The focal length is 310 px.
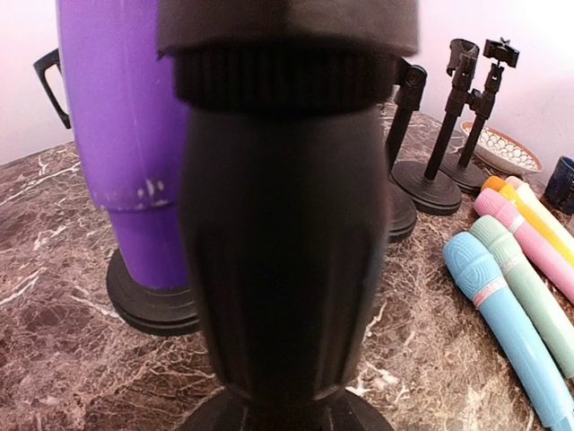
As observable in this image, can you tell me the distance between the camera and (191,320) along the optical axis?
7.97 inches

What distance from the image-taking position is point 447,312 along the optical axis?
9.39 inches

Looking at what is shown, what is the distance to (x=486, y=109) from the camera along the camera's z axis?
0.359 m

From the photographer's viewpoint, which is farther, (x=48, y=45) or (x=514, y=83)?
(x=514, y=83)

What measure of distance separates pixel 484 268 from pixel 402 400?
0.449ft

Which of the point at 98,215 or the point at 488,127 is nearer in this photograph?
the point at 98,215

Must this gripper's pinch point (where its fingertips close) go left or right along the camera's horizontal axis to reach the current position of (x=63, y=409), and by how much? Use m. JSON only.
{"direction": "left", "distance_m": 0.146}

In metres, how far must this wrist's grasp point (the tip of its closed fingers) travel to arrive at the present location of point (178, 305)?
0.135

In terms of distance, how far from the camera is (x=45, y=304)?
0.199 m

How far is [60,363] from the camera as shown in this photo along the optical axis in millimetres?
166

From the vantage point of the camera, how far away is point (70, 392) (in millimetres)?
151

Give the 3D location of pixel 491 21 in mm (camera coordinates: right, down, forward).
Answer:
(513, -473, 515)

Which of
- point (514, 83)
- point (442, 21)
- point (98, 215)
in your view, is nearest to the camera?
point (98, 215)

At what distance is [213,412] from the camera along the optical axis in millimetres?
71

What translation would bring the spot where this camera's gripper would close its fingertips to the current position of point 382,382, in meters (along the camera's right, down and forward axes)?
(0.071, 0.063, 0.096)

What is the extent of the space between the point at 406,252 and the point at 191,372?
0.753ft

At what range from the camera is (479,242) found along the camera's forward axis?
0.251 m

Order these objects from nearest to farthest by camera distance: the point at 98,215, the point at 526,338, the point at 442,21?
the point at 526,338 → the point at 98,215 → the point at 442,21

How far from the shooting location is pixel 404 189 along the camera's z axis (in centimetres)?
36.4

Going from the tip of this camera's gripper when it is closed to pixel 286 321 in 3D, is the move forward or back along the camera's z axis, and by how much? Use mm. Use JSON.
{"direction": "back", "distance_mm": 47}

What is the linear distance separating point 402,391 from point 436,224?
220 millimetres

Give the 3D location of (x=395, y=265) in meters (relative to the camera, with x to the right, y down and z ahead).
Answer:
(0.112, 0.047, 0.280)

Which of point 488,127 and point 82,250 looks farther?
point 488,127

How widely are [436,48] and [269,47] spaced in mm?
882

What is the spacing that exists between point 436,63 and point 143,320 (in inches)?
34.18

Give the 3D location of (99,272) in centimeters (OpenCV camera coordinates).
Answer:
(-15.8, 4.9, 23.5)

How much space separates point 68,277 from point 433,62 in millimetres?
902
